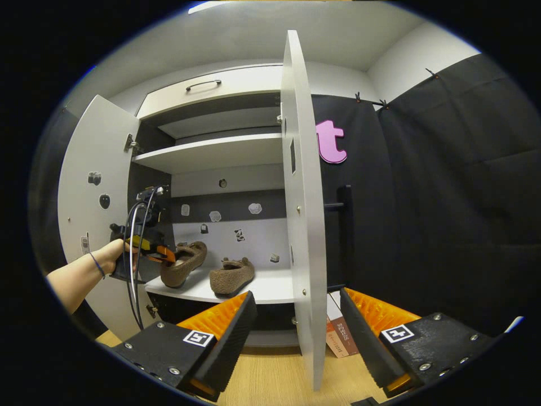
Question: Find the depth of the spot at pixel (x=448, y=207).
Answer: 48.8 centimetres

Question: How far from the camera would you say the spot at pixel (x=308, y=281) is?
Answer: 14.2 centimetres

Question: Estimate the camera's range to the spot at pixel (x=342, y=180).
Answer: 77.5 centimetres

Question: Looking at this photo, what's the depth of the spot at pixel (x=430, y=121)?
Answer: 53.1 centimetres

Question: What's the depth of the spot at pixel (x=338, y=161) in this frame?
Answer: 78.0 centimetres

Question: Identify the one closer to the camera: the spot at pixel (x=263, y=248) or the spot at pixel (x=314, y=312).
Answer: The spot at pixel (x=314, y=312)

